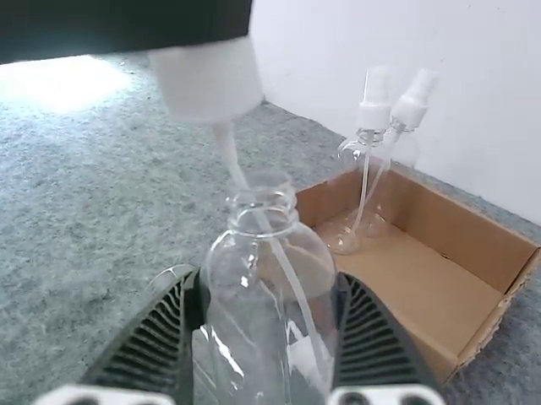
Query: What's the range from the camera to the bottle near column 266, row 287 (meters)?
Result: 0.11 m
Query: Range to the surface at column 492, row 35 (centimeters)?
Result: 45 cm
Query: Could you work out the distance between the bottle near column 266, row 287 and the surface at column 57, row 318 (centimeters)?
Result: 22 cm
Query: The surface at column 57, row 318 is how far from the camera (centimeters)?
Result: 27 cm
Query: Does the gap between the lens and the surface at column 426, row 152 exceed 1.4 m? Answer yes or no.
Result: No
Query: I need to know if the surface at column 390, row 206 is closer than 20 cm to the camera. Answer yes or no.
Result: No
